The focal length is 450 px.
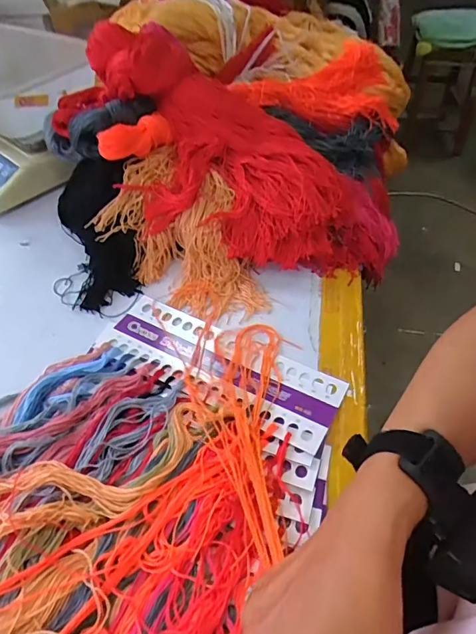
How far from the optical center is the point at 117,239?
1.737 ft

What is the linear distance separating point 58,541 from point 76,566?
23 mm

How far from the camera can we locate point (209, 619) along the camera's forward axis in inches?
11.56

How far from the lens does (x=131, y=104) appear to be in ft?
1.862

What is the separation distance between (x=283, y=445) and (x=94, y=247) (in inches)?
12.69

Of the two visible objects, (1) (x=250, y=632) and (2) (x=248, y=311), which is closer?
(1) (x=250, y=632)

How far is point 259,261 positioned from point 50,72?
632 millimetres

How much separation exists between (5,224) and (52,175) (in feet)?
0.307

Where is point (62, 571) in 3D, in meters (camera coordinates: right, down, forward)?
(-0.121, 0.175, 0.309)

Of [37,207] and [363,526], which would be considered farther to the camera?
[37,207]

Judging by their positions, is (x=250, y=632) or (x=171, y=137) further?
(x=171, y=137)

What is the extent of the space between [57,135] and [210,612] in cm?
58.6

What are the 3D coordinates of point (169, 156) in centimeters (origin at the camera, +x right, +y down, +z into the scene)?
(-8.6, -20.0, 55.7)

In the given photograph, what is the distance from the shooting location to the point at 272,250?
497mm

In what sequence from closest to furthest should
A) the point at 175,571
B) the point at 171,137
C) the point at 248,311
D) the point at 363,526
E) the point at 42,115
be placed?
the point at 363,526 → the point at 175,571 → the point at 248,311 → the point at 171,137 → the point at 42,115

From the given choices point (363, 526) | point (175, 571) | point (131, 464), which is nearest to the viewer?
point (363, 526)

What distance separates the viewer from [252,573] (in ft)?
1.041

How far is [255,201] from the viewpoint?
508mm

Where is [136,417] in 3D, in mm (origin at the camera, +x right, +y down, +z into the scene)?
(-90, 90, 399)

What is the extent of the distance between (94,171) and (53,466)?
14.78 inches

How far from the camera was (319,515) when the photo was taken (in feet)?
1.125

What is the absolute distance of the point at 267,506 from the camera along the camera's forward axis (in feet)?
1.120

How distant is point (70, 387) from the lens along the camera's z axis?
420mm
